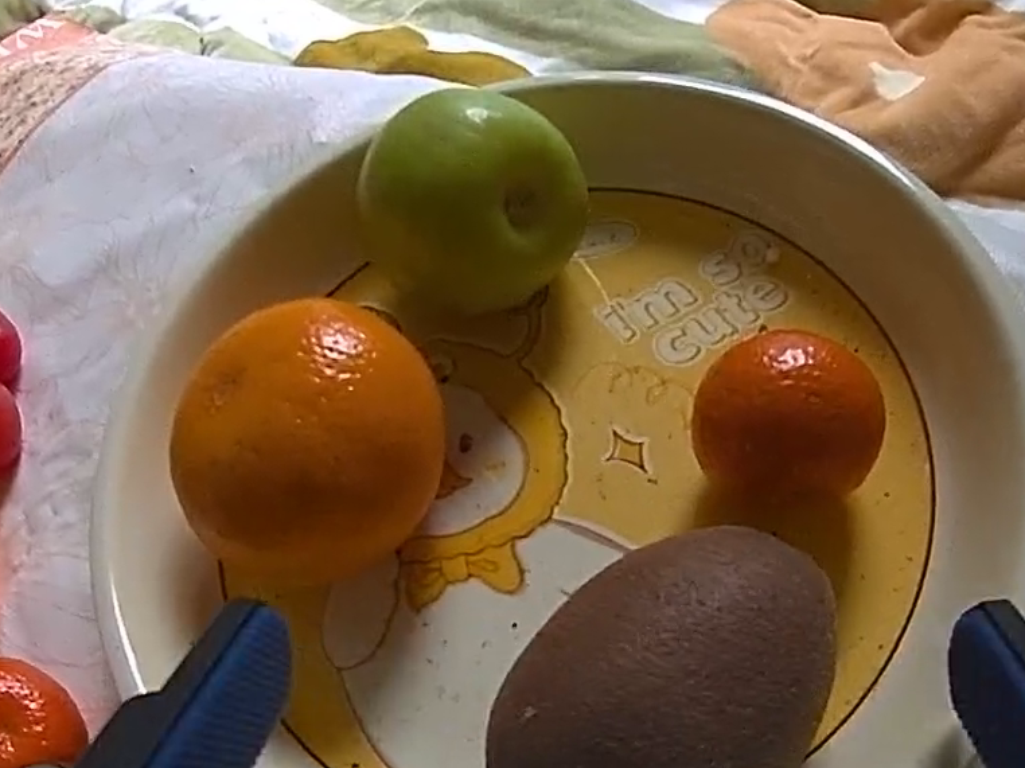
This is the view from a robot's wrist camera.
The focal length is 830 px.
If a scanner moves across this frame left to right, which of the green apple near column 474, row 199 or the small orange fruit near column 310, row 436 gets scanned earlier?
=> The small orange fruit
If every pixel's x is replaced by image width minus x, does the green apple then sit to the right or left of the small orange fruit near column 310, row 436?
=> Left
